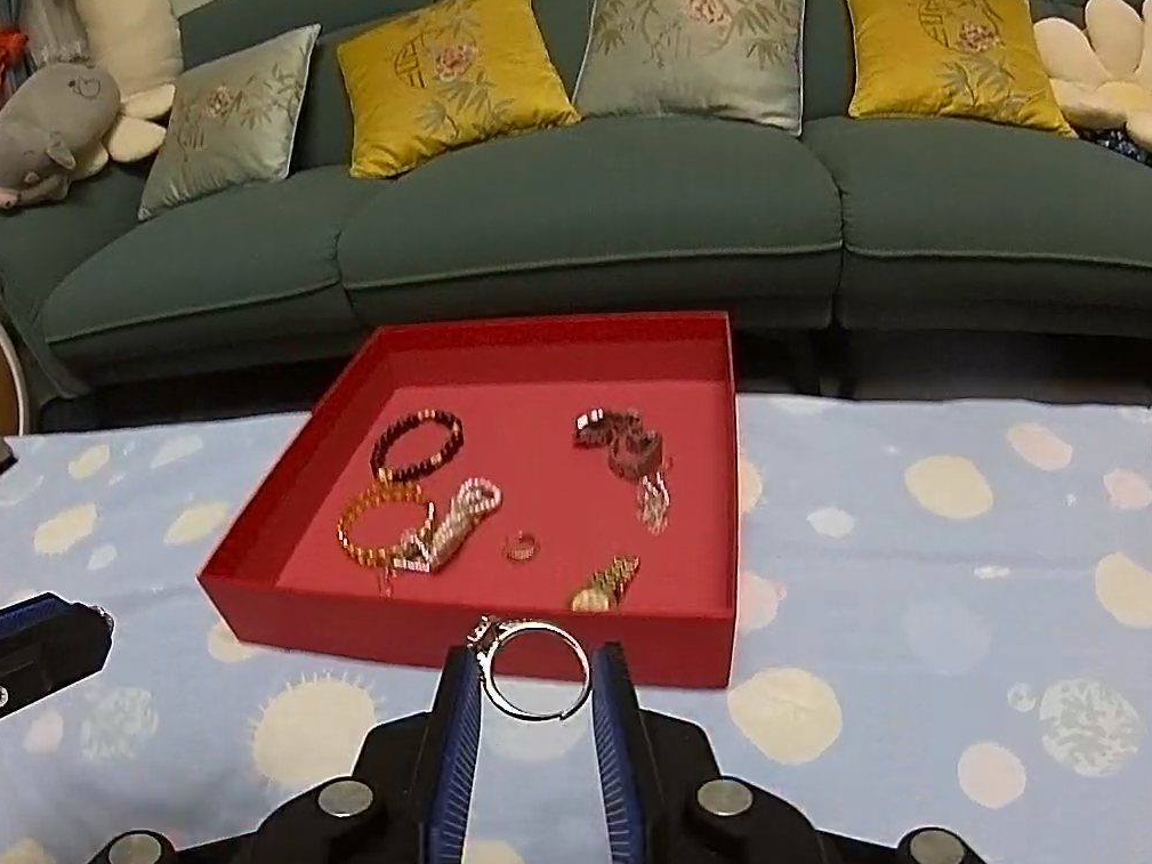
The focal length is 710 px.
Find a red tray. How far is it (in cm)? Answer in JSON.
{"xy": [472, 366], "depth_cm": 48.0}
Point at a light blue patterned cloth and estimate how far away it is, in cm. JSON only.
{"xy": [1105, 645], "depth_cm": 23.4}
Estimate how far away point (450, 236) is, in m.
0.919
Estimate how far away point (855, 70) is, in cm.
103.0
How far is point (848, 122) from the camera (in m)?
0.977
